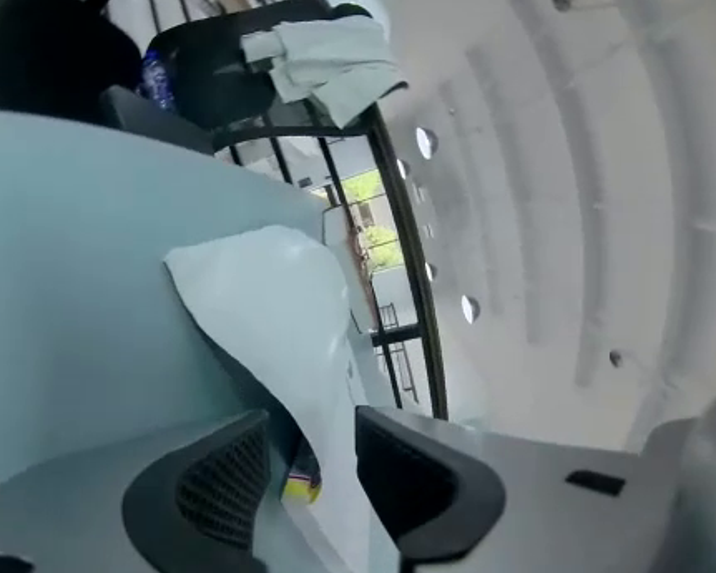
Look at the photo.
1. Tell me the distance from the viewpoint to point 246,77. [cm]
48.5
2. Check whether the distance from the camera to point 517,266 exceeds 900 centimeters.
No
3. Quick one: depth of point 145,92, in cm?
37.4
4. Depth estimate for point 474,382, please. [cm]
458.3
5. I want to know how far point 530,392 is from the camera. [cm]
392.0
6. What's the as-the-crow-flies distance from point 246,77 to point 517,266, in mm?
5279
